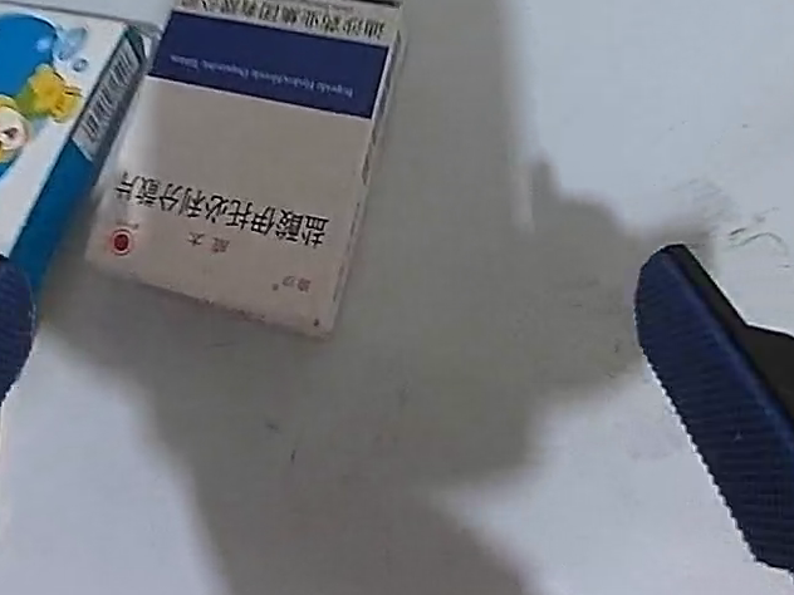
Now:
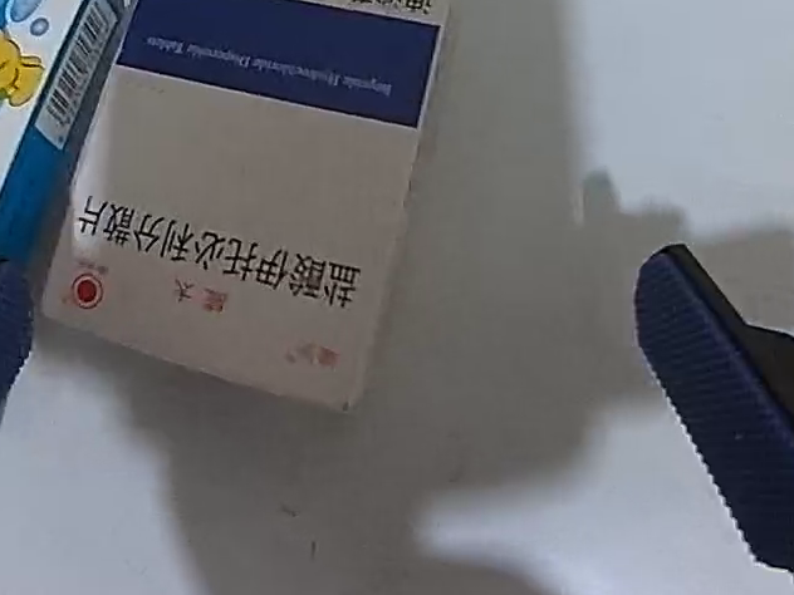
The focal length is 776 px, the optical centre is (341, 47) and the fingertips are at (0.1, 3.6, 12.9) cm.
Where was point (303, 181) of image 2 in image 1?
[287, 157]
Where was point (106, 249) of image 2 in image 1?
[137, 210]
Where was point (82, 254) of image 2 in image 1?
[118, 215]
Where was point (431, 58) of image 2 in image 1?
[382, 70]
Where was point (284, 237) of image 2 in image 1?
[272, 198]
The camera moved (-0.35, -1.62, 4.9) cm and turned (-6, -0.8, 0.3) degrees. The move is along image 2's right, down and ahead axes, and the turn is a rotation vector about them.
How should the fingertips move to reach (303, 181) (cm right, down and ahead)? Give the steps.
Same point in image 1: (287, 157)
Lens distortion: small
Without the rotation = (287, 157) rotated by (6, 0.8, -0.3) degrees = (299, 75)
Disparity in y = 75 - 181 = -106 px
Pixels from centre = 75 - 47 = 28 px
Depth = (focal length * move down - pixels from centre * move ahead) / disparity = (776 * (-1.62) - 28 * 4.9) / (-106) = (-1257.12 - 137.2) / (-106) = -1394.32 / (-106) = 13.2 cm
Right of the camera = (x - centre x) * depth / focal length = (303 - 341) * 13.2 / 776 = -0.6 cm
Down from the camera = (y - centre y) * depth / focal length = (181 - 47) * 13.2 / 776 = 2.3 cm
From the fingertips = (right, down, depth) - fingertips = (-0.6, 2.3, 13.2) - (0.1, 3.6, 12.9) = (-0.7, -1.3, 0.3) cm
Would closing now pinch that exact spot? maybe
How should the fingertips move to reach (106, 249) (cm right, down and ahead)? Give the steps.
Same point in image 1: (137, 210)
Lens distortion: significant, but it mostly cancels in the depth
Without the rotation = (137, 210) rotated by (6, 0.8, -0.3) degrees = (152, 127)
Disparity in y = 127 - 249 = -122 px
Pixels from centre = 127 - 47 = 80 px
Depth = (focal length * move down - pixels from centre * move ahead) / disparity = (776 * (-1.62) - 80 * 4.9) / (-122) = (-1257.12 - 392) / (-122) = -1649.12 / (-122) = 13.5 cm
Right of the camera ~ -4.3 cm
Down from the camera ~ 3.7 cm
From the fingertips = (right, down, depth) - fingertips = (-4.3, 3.7, 13.5) - (0.1, 3.6, 12.9) = (-4.4, 0.1, 0.6) cm
Would closing now pinch that exact spot? maybe
